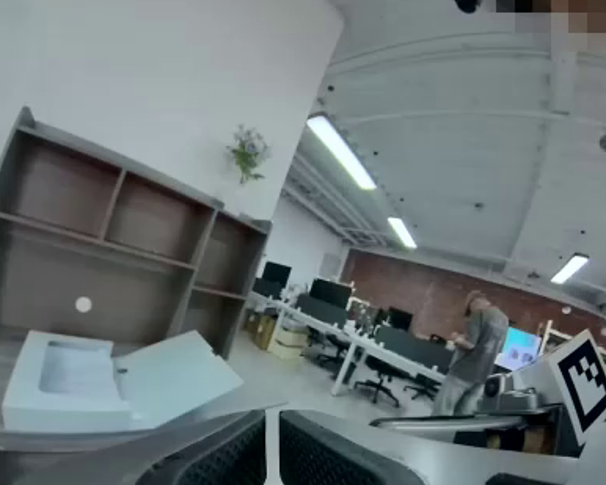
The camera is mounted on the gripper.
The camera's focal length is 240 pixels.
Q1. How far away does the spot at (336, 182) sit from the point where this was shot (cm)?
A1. 404 cm

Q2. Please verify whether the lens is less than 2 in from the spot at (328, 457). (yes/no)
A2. No

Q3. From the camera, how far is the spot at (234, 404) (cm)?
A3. 57 cm

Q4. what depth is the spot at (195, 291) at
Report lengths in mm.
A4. 867 mm

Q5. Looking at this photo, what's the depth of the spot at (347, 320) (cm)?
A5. 290 cm

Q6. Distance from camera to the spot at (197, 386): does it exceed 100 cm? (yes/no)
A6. No

